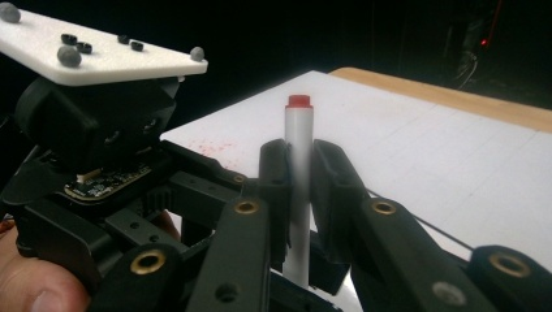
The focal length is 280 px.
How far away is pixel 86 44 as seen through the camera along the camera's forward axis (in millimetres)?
108

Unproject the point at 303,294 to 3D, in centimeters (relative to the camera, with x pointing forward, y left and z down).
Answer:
(9.5, -1.0, 4.7)

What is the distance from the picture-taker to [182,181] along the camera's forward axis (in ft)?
0.471

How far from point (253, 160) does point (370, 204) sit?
30.5 centimetres

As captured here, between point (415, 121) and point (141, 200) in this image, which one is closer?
point (141, 200)

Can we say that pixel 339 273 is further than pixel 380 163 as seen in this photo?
No

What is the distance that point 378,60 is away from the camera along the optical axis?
53.87 inches

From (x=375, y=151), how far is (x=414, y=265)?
0.312 m

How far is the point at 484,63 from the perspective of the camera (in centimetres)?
160.5

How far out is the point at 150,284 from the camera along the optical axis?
5.1 centimetres

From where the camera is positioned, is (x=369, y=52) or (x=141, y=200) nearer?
(x=141, y=200)

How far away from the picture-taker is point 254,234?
6.2 cm

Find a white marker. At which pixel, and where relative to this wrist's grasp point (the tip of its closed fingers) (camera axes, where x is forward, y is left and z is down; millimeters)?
(297, 148), offset (-18, 2, -9)

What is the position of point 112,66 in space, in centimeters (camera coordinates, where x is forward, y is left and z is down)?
(10.5, 6.1, -3.3)

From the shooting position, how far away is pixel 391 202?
0.236 feet

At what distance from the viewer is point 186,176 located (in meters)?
0.148

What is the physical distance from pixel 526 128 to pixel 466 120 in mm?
62

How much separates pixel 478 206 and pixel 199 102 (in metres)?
0.749
